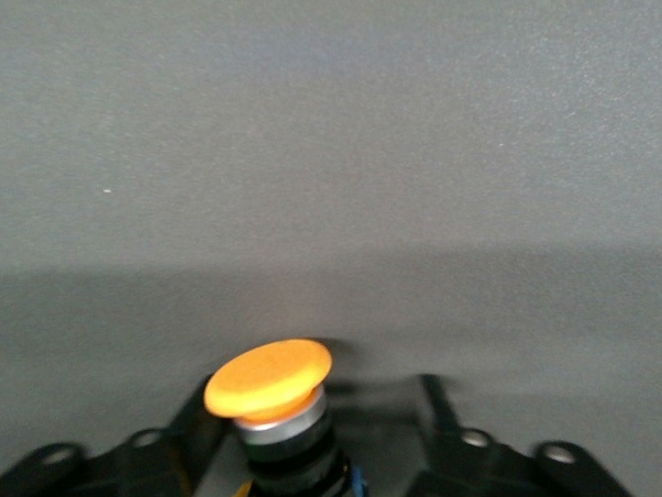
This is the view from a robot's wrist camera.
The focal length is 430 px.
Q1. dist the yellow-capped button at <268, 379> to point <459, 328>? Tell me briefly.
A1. Looks like 2.6 inches.

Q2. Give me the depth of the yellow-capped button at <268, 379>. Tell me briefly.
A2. I'd say 5.1 inches.

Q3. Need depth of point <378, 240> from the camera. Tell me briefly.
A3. It's about 5.6 inches away.

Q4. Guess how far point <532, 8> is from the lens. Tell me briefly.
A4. 5.2 inches from the camera.

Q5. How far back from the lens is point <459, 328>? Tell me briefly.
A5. 5.7 inches or so.

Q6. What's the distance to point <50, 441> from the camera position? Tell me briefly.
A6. Estimated at 6.1 inches.

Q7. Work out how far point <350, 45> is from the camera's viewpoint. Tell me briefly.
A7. Its depth is about 5.4 inches.

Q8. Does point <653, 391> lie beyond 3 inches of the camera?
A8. yes

